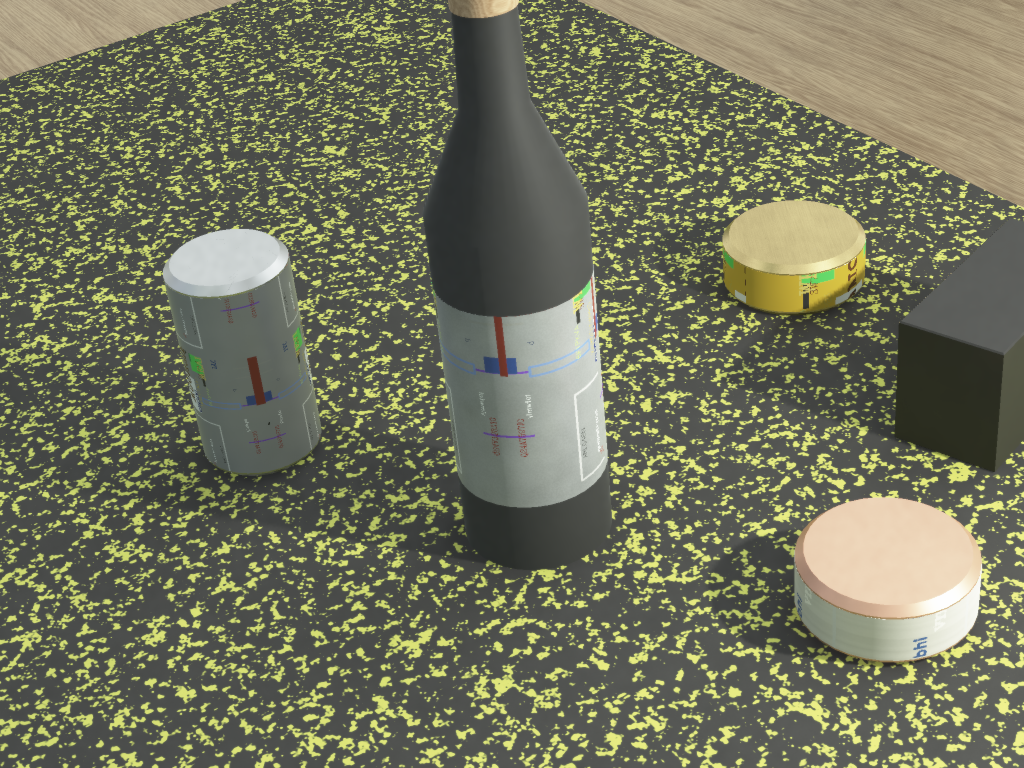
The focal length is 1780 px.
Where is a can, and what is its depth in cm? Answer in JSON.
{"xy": [243, 350], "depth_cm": 92.4}
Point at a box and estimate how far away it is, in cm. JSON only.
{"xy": [967, 357], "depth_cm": 89.3}
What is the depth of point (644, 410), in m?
0.992
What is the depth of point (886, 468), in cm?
93.0
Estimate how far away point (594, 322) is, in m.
0.839
